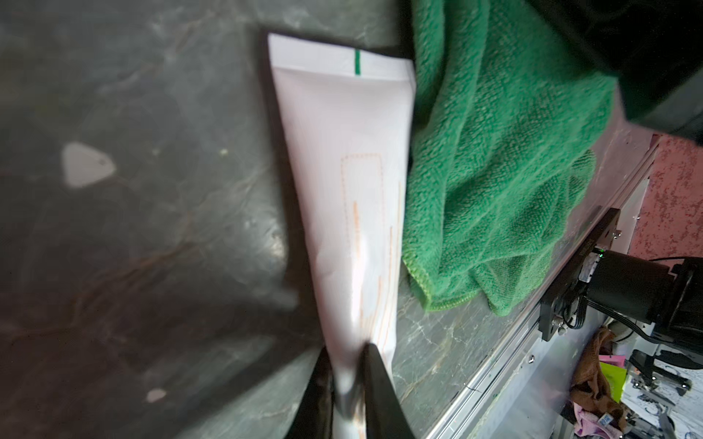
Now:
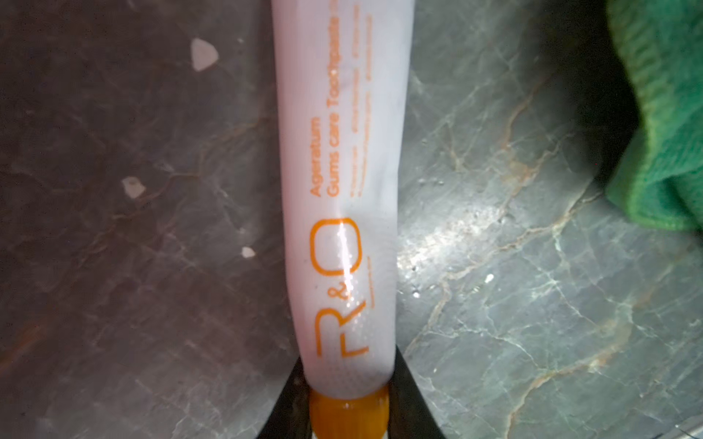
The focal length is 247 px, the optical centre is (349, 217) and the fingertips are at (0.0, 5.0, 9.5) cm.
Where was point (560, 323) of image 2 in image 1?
[421, 351]
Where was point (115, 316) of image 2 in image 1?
out of view
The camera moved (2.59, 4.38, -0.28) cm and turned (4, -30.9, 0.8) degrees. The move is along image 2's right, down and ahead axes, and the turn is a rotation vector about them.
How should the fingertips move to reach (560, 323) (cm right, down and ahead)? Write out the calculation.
In image 1: (421, 351)
Lens distortion: small
With the camera's turn undone = (421, 351) rotated by (-4, 30.9, -0.8) degrees = (630, 437)
Parallax in y = 437 - 323 = 114 px
Pixels from centre = 437 - 217 = 220 px
Depth = (focal length * move down - pixels from centre * move ahead) / parallax = (247 * 4.38 - 220 * (-0.28)) / 114 = (1081.86 - (-61.6)) / 114 = 1143.46 / 114 = 10.0 cm
Right of the camera ≈ 8.6 cm
Down from the camera ≈ 4.0 cm
From the fingertips = (right, down, depth) - fingertips = (8.6, 4.0, 10.0) - (0.0, 5.0, 9.5) = (8.6, -1.0, 0.5) cm
Would the fingertips close on that exact spot? no
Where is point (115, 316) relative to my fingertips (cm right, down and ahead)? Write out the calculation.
In image 1: out of view, so can't triangulate
Estimated depth ≈ 9.3 cm
Right of the camera ≈ -8.9 cm
Down from the camera ≈ 3.5 cm
From the fingertips = (right, down, depth) - fingertips = (-8.9, 3.5, 9.3) - (0.0, 5.0, 9.5) = (-8.9, -1.5, -0.2) cm
Would the fingertips close on that exact spot? no
